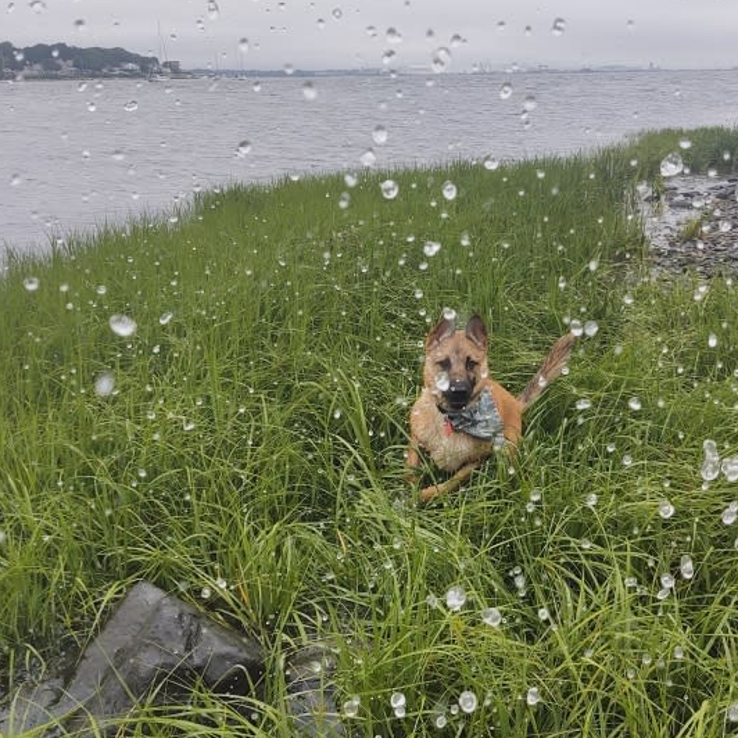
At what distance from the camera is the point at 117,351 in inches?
193

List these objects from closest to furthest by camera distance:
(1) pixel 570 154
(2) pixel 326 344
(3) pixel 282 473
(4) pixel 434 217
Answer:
(3) pixel 282 473, (2) pixel 326 344, (4) pixel 434 217, (1) pixel 570 154

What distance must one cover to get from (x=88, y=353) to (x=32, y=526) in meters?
1.95

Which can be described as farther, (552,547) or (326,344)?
(326,344)

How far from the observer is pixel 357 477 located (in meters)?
3.60

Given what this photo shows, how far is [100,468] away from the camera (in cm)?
350

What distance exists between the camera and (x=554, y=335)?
481 cm

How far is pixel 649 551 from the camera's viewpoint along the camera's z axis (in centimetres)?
292

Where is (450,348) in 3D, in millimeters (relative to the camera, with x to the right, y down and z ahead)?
(368, -92, 2915)

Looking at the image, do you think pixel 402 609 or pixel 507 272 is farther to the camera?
pixel 507 272

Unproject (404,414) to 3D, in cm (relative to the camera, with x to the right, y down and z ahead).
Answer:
(22, 27, 397)

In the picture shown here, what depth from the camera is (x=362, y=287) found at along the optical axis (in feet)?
17.9

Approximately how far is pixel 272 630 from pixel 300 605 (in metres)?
0.15

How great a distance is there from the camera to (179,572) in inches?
121

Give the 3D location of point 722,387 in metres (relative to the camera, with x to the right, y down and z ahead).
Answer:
(2.17, 0.11, 3.85)

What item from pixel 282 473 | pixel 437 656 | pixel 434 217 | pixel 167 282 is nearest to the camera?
pixel 437 656

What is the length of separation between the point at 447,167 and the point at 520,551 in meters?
9.39

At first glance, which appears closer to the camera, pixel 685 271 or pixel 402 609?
pixel 402 609

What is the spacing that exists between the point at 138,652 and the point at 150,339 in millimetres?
2811

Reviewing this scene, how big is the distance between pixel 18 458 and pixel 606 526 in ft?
9.86

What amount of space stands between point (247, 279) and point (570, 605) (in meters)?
3.79

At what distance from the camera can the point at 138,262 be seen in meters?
6.64

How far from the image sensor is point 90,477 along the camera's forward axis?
11.8 ft
